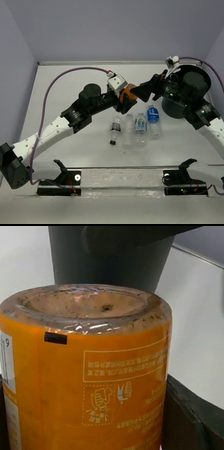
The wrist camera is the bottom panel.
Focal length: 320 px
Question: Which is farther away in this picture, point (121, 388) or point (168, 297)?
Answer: point (168, 297)

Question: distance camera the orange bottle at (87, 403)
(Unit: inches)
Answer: 3.8 inches

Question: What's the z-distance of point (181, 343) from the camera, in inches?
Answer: 21.4 inches

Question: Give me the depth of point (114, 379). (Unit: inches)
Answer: 3.8 inches

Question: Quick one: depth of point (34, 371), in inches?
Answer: 3.8 inches

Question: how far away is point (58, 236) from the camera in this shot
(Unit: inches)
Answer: 16.1 inches

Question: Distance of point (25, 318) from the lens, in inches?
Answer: 3.7 inches

